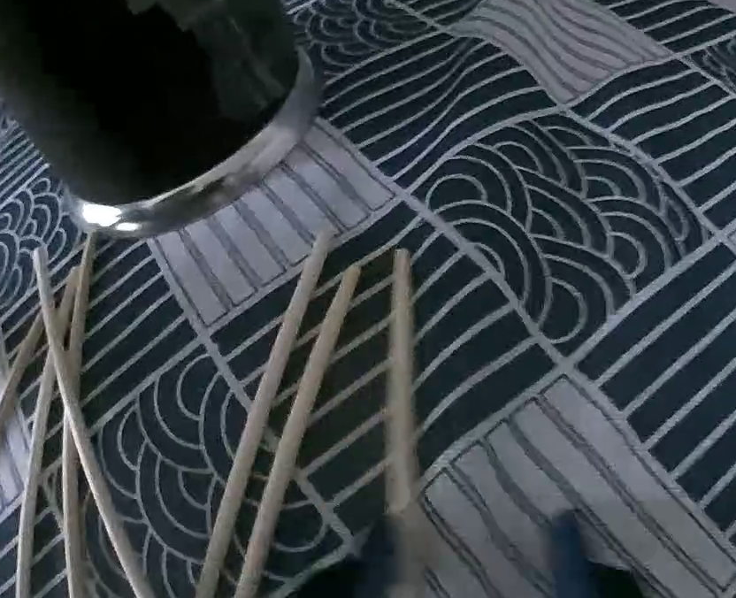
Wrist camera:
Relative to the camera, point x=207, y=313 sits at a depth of 17 centimetres.
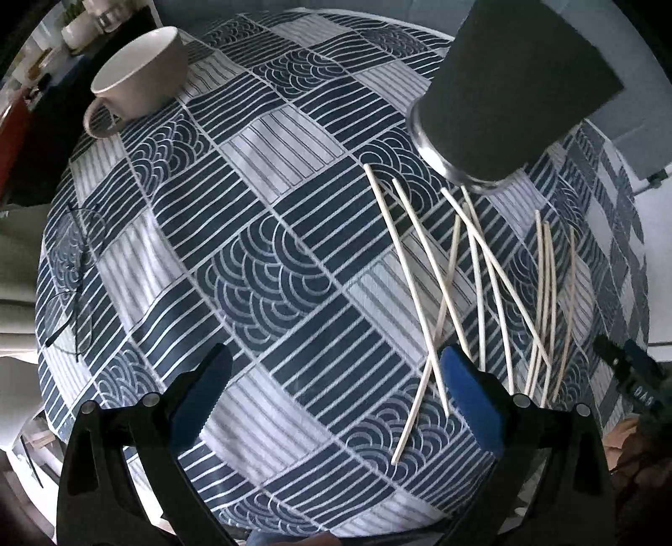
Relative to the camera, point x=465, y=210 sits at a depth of 18 centimetres.
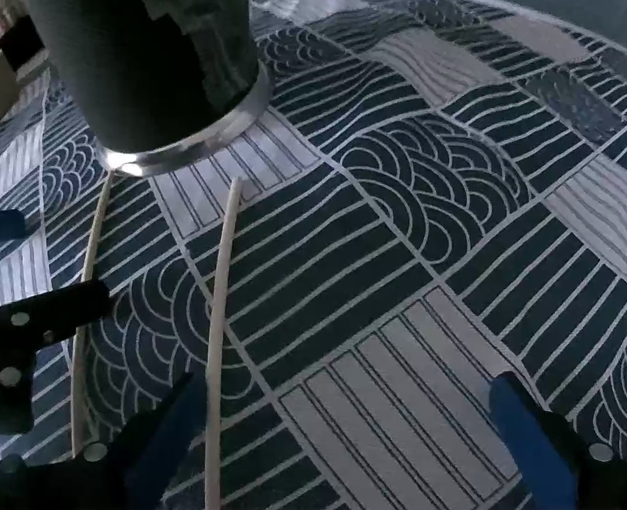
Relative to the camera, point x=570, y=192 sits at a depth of 14 centimetres.
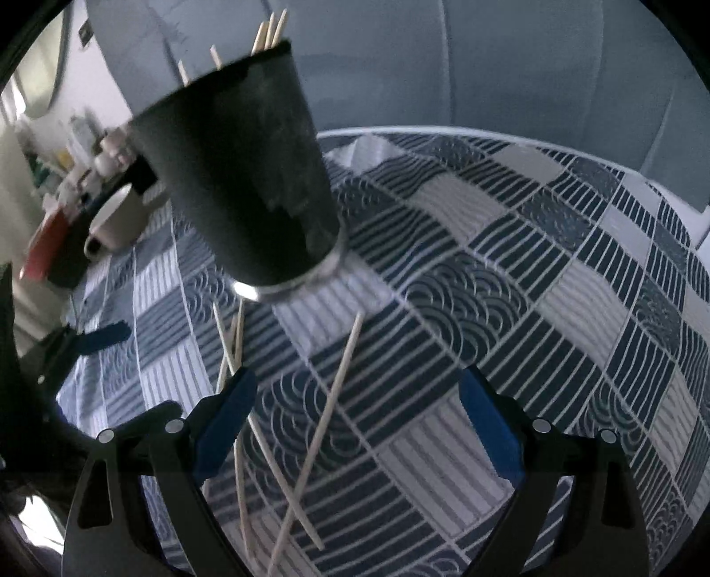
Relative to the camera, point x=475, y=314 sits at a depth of 17 centimetres.
